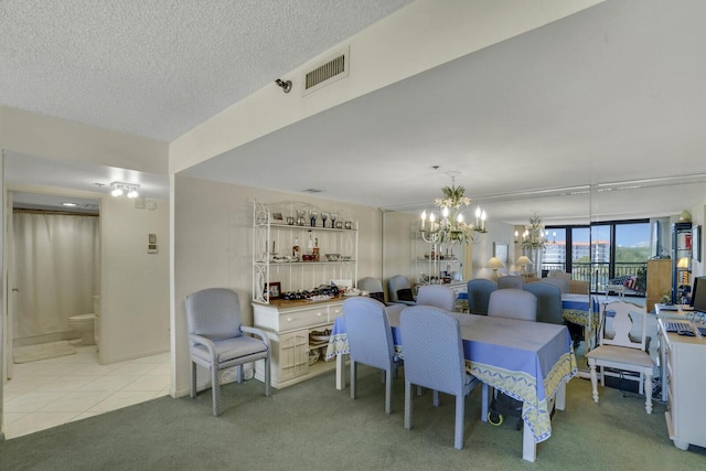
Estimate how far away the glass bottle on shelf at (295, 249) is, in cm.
443.0
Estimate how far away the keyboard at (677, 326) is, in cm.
284.4
